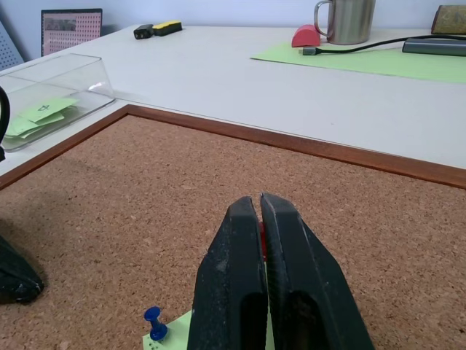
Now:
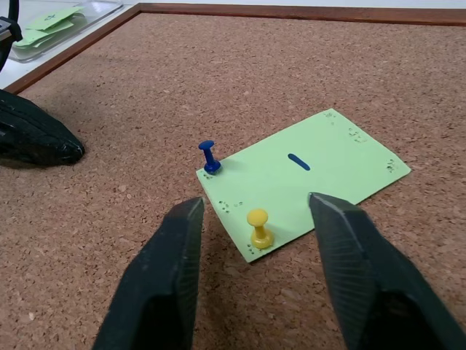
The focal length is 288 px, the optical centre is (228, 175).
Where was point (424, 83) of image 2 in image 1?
[374, 243]
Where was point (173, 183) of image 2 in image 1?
[117, 345]
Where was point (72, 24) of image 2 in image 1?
[63, 117]
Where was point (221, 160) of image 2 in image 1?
[170, 323]
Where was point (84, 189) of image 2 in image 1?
[22, 342]
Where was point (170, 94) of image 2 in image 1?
[136, 221]
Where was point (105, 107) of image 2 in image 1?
[71, 228]
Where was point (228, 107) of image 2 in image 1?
[188, 248]
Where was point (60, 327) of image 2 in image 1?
out of view
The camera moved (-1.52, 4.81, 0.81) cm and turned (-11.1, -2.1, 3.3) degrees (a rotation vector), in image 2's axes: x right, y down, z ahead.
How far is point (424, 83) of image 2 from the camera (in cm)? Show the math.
In image 1: (374, 243)
Lens distortion: small
Corrected for the turn = (374, 243) rotated by (11.1, 2.1, -3.3) degrees = (386, 178)
Parallax in y = 178 - 83 = 95 px
Pixels from centre = 178 - 175 = 3 px
Depth = (focal length * move down - pixels from centre * move ahead) / parallax = (288 * 4.81 - 3 * 0.81) / 95 = (1385.28 - 2.43) / 95 = 1382.85 / 95 = 14.6 cm
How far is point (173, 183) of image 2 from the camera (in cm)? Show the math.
In image 1: (117, 345)
Lens distortion: small
Corrected for the turn = (117, 345) rotated by (11.1, 2.1, -3.3) degrees = (146, 280)
Parallax in y = 280 - 183 = 97 px
Pixels from centre = 280 - 175 = 105 px
Depth = (focal length * move down - pixels from centre * move ahead) / parallax = (288 * 4.81 - 105 * 0.81) / 97 = (1385.28 - 85.05) / 97 = 1300.23 / 97 = 13.4 cm
